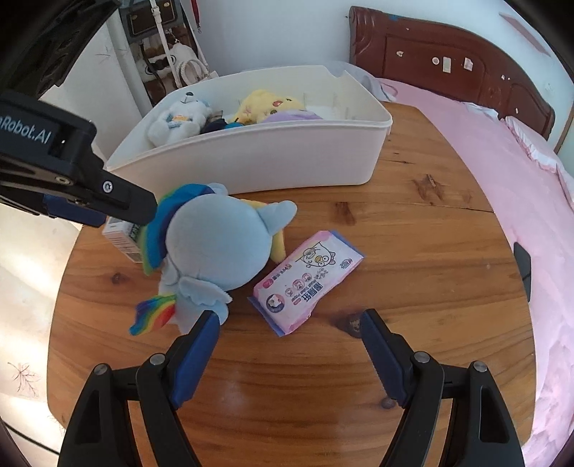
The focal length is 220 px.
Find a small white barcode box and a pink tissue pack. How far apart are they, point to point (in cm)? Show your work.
Small white barcode box: pixel (120, 232), depth ~ 15.8 cm
Pink tissue pack: pixel (286, 297), depth ~ 14.4 cm
Difference in the image plane ~ 15.6 cm
Depth difference = 15.8 - 14.4 = 1.4 cm
Total distance = sqrt(difference in the image plane**2 + depth difference**2) = sqrt(15.6**2 + 1.4**2) = 15.7 cm
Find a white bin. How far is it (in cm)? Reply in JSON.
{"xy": [337, 149], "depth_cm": 18.9}
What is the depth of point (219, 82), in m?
0.306
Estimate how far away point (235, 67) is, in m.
0.744
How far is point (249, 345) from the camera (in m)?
0.156
